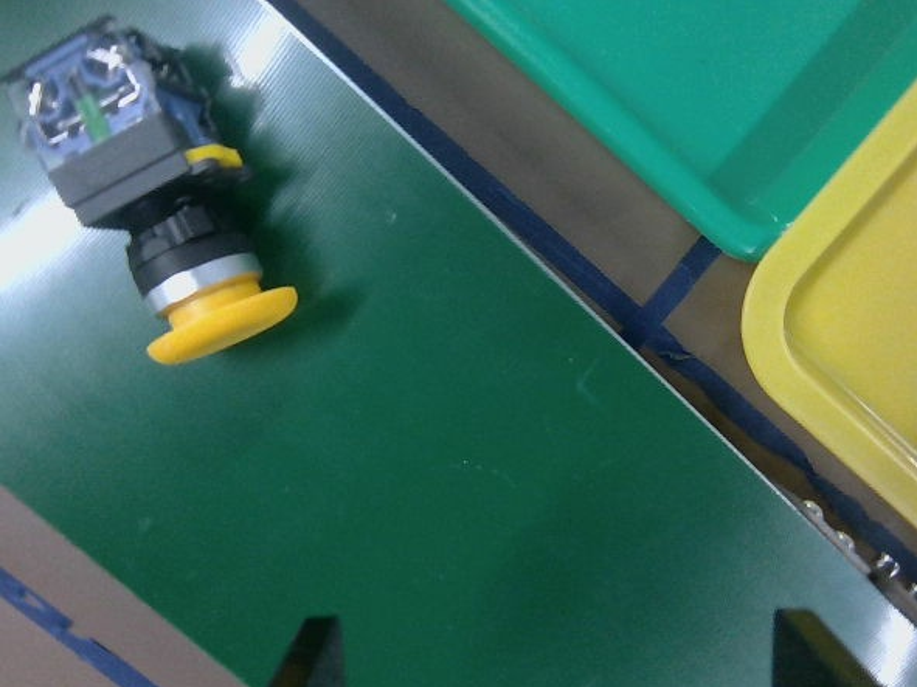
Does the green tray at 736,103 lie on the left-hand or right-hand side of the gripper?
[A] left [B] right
[B] right
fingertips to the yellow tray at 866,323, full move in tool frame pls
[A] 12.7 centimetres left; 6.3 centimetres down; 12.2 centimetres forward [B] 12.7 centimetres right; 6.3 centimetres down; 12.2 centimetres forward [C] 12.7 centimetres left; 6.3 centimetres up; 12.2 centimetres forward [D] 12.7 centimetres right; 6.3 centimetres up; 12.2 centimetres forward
[D] 12.7 centimetres right; 6.3 centimetres up; 12.2 centimetres forward
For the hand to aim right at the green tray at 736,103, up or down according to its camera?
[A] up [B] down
[A] up
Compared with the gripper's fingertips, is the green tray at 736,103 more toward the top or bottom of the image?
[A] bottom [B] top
[B] top
